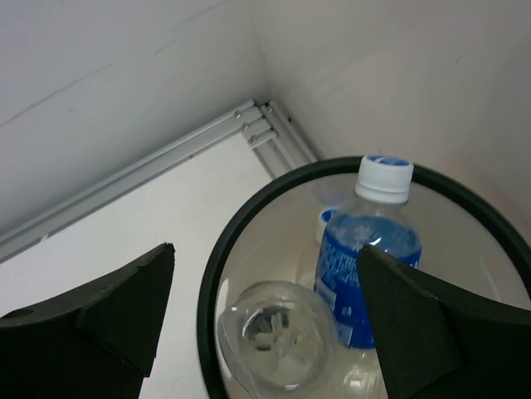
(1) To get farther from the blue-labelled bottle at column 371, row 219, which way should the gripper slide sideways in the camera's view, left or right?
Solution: left
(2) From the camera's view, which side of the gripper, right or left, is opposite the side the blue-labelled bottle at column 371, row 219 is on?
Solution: left
